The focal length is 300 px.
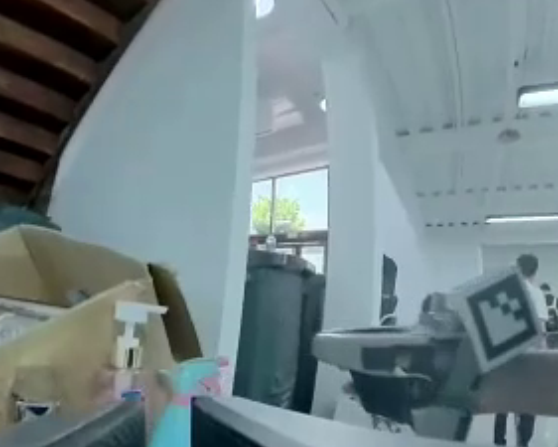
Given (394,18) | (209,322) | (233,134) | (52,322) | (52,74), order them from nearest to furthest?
1. (52,322)
2. (209,322)
3. (233,134)
4. (52,74)
5. (394,18)

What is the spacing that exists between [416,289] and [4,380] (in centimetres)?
626.5

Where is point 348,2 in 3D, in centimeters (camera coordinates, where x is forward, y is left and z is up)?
(162.2, -47.4, 123.4)

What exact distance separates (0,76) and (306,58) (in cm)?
186.6

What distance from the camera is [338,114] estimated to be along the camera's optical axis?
1807mm

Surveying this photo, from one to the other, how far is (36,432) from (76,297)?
286 millimetres

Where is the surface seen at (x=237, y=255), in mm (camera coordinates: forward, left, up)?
(908, 122, -95)

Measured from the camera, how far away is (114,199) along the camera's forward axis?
1.285 meters

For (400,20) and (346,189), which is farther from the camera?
(400,20)

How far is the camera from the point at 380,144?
2.895 m

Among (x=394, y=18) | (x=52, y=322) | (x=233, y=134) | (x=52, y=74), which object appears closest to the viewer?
(x=52, y=322)

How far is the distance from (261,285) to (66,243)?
765mm

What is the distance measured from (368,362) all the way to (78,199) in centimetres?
181.1

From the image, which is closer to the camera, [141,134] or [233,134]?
[233,134]

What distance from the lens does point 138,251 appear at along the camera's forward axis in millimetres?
1093

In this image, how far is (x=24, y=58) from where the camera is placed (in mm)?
1069

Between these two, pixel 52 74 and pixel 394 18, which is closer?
pixel 52 74

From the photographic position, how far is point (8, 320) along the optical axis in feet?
1.075

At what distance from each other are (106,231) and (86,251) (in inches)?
38.05

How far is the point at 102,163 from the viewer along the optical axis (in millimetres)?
1453

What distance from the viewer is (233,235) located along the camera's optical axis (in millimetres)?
901

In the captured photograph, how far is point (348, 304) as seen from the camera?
150.3 centimetres

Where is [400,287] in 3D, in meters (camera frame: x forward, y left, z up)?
(5.521, -2.188, -1.074)
